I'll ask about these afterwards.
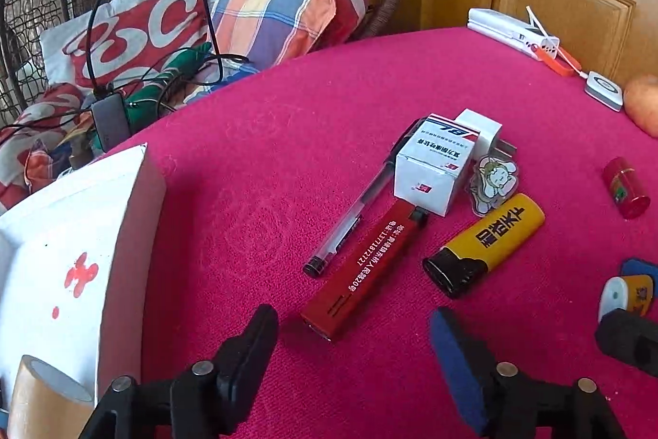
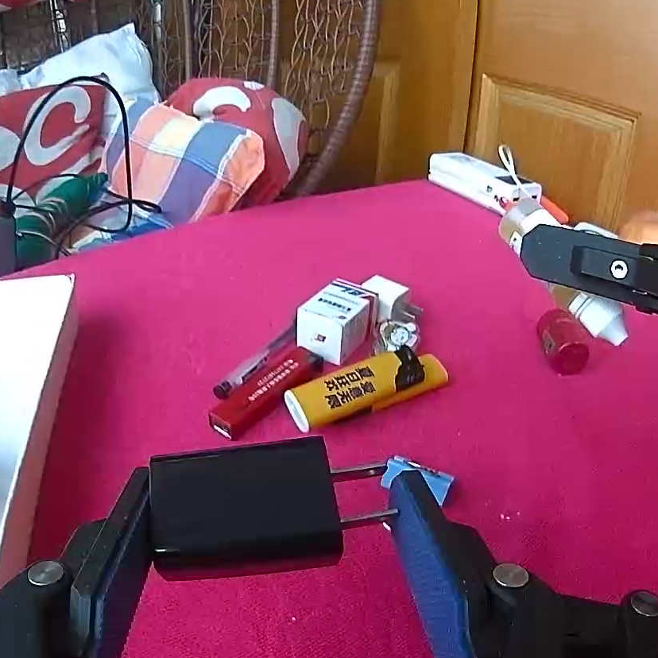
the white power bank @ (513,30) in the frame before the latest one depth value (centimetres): 30.6
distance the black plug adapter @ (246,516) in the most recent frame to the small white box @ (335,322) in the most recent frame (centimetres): 19.4
